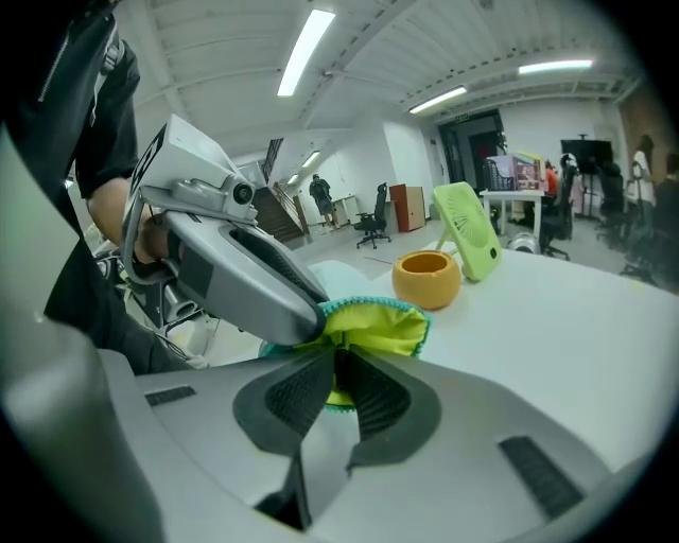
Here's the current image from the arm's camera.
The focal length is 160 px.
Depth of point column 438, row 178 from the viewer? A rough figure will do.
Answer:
133 in
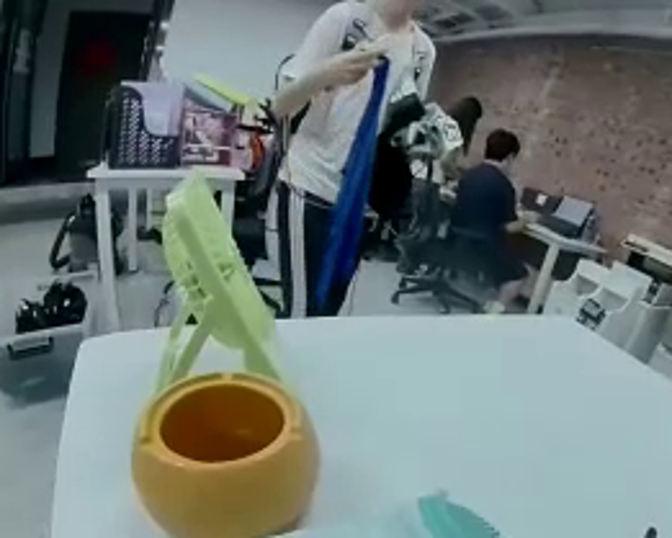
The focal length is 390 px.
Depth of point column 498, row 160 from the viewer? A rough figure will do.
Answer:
93 in
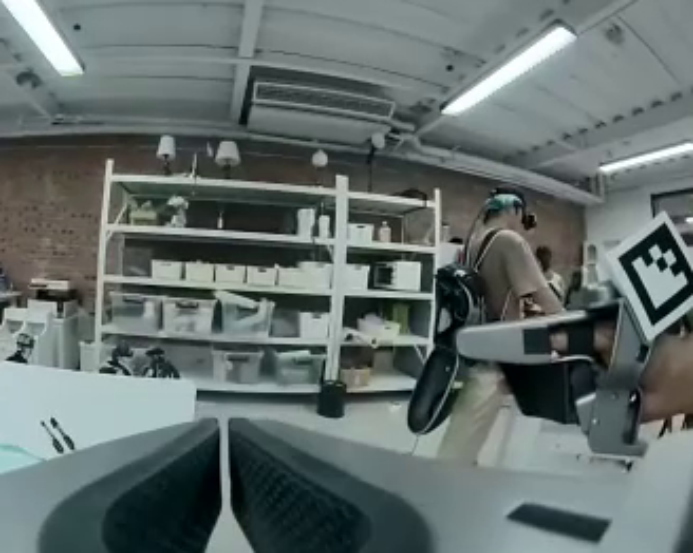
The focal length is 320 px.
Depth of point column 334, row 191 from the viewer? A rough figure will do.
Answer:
103 in
